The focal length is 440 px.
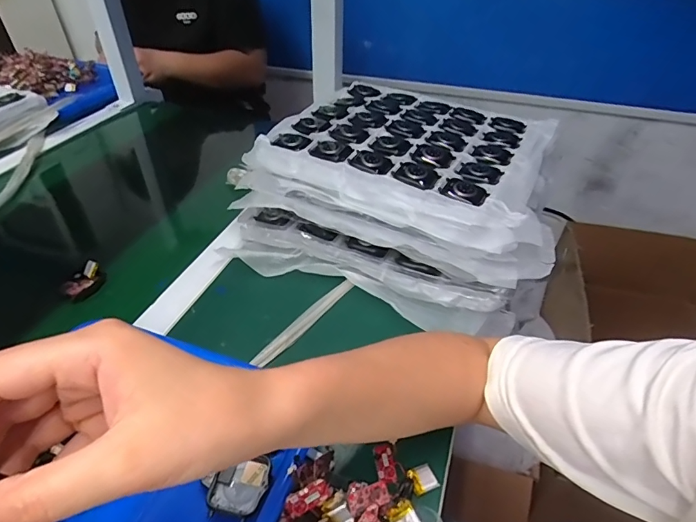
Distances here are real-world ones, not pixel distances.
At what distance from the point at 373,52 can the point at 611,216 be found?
0.726m

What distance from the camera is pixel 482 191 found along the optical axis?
44.0cm

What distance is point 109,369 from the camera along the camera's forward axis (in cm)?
16.9

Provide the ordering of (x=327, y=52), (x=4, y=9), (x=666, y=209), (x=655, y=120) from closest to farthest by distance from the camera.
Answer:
(x=327, y=52) → (x=655, y=120) → (x=666, y=209) → (x=4, y=9)

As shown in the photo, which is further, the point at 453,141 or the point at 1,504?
the point at 453,141

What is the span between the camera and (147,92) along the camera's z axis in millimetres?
870

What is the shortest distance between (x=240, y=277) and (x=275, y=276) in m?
0.041

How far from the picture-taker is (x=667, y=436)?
0.218m

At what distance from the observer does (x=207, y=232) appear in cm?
106.0

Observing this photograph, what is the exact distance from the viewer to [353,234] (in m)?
0.475

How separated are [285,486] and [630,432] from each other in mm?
213

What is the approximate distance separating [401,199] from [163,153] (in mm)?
711

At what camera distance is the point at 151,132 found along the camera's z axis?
895mm

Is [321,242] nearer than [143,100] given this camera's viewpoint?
Yes

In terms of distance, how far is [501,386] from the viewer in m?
0.302

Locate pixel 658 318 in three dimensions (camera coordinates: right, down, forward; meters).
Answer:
(0.683, 0.127, 0.958)

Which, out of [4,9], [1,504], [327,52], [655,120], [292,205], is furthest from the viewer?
[4,9]

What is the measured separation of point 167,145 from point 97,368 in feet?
2.960

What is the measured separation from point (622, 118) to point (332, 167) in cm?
70.3

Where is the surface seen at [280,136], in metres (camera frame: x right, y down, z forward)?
(-0.083, -0.151, 0.530)

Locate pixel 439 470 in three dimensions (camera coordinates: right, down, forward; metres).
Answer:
(0.071, 0.164, 0.341)

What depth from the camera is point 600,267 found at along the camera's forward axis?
933 millimetres

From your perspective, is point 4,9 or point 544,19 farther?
point 4,9
